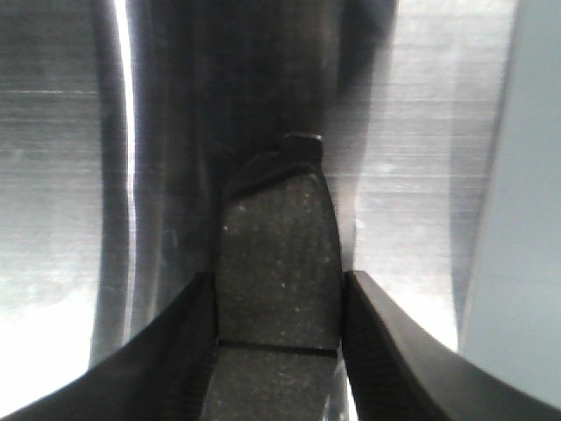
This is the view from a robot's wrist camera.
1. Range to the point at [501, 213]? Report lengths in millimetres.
139
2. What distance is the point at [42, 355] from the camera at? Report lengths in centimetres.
14.8
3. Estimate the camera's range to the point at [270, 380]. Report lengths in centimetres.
11.6
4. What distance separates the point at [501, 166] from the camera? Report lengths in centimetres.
13.5
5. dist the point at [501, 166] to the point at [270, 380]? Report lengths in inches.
3.7
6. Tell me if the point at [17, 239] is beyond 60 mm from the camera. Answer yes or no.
Yes
